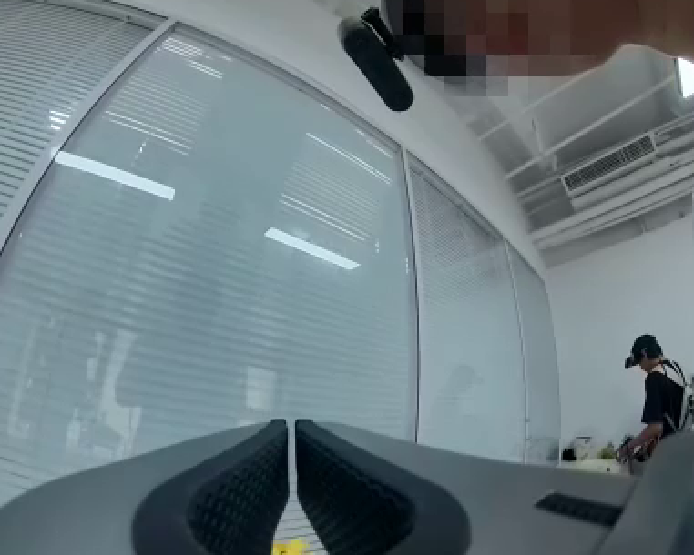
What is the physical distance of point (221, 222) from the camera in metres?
0.560

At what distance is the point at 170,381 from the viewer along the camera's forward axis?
15.93 inches

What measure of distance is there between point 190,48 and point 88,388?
1007 millimetres

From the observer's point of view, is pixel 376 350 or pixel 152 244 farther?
pixel 376 350

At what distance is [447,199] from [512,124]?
139.5 centimetres

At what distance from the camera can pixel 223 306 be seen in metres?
0.512

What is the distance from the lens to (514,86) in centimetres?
178.8

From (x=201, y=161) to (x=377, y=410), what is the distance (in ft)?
2.554

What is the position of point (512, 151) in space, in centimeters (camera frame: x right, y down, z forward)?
(159.6, -117.1, 239.3)

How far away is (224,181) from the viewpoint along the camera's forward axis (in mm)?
597

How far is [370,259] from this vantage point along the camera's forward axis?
844 mm

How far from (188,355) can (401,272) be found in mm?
696

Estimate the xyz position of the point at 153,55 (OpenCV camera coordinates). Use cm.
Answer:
(-52.7, -67.5, 55.4)

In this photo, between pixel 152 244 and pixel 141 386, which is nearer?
pixel 141 386

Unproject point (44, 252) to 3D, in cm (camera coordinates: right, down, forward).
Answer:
(-52.2, -5.3, 30.4)

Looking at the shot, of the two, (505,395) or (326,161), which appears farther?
(505,395)

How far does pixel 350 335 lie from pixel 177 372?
16.77 inches

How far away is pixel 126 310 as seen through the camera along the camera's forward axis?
0.386m

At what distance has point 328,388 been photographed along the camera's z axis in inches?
24.33

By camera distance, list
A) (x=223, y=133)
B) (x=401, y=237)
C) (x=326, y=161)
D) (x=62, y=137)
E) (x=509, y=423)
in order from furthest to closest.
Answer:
(x=509, y=423) > (x=401, y=237) > (x=326, y=161) > (x=223, y=133) > (x=62, y=137)

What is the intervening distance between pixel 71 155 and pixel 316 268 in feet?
2.049

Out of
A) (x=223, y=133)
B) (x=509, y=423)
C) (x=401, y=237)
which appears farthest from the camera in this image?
(x=509, y=423)

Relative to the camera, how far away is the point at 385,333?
79.1 cm
